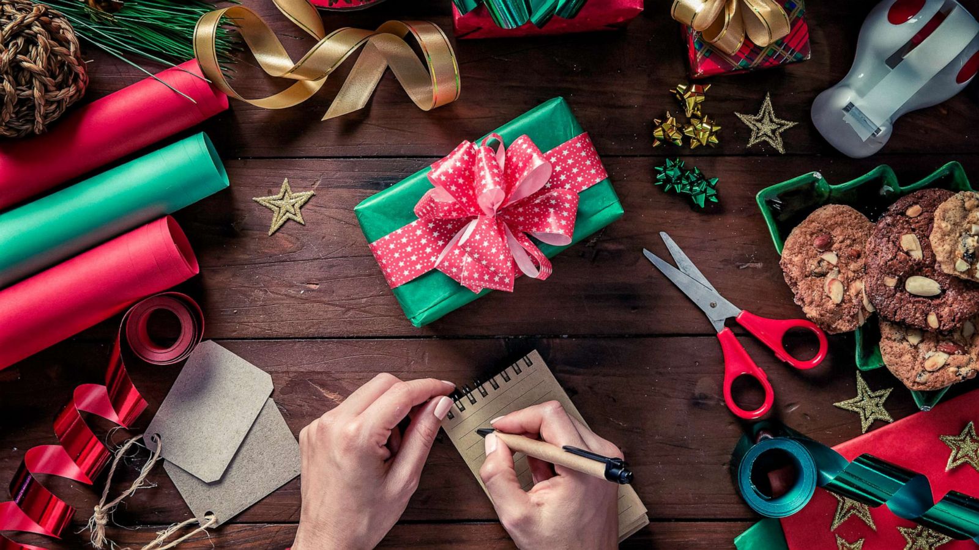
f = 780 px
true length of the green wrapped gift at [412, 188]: 0.20 m.
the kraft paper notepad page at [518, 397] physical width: 0.11 m.
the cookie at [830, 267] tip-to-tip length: 0.10 m.
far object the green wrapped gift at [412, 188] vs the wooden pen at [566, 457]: The green wrapped gift.
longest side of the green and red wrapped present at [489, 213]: 0.19 m.
